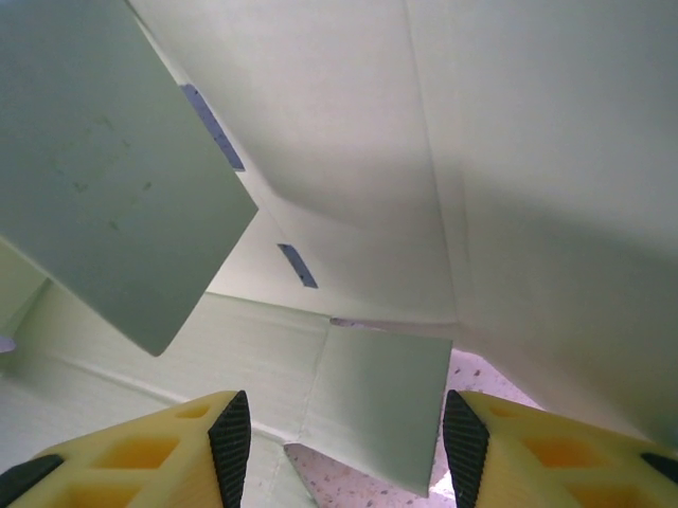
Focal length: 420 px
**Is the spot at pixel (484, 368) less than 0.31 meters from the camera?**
yes

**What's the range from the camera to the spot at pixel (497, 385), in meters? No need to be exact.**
0.14

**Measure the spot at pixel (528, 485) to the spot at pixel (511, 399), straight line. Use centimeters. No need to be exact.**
9

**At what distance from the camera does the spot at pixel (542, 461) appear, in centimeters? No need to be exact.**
7

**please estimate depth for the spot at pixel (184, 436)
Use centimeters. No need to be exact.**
7

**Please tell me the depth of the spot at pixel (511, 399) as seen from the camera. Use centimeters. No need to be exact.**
14

